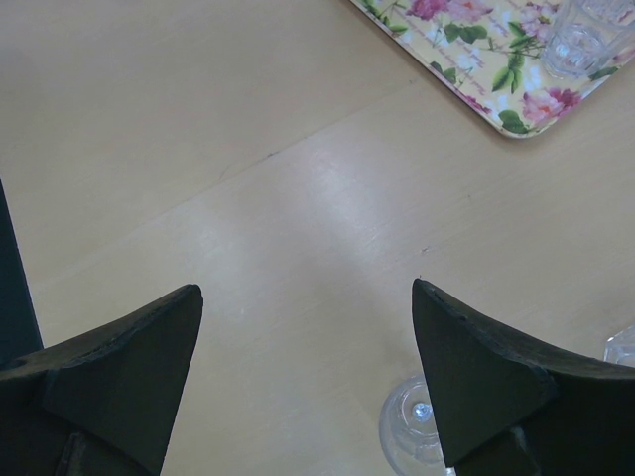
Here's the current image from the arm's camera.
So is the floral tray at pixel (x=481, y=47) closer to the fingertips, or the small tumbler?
The floral tray
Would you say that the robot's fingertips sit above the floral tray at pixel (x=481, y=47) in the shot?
No
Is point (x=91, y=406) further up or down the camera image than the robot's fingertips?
Down
